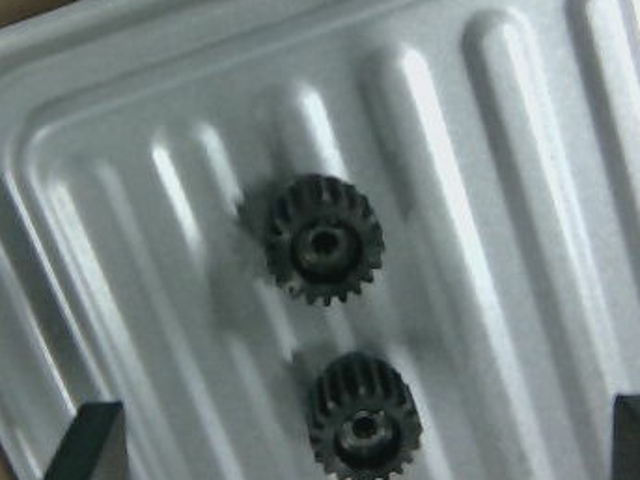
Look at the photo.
The small black gear at pixel (364, 423) — how far ahead of the fingertips along the approach axis in mm? Tell me briefly. Answer: Close to 8 millimeters.
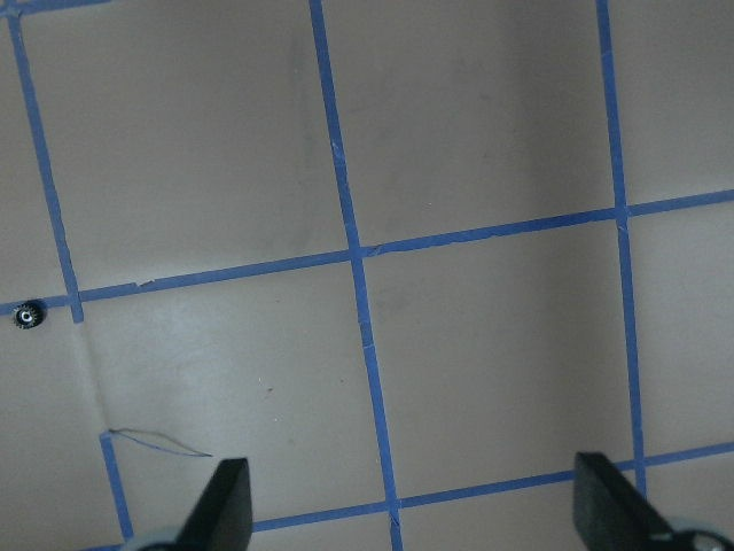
The small black gear at pixel (26, 315) — how far ahead of the fingertips along the approach axis in mm? Tell me briefly. Answer: Close to 290 millimeters.
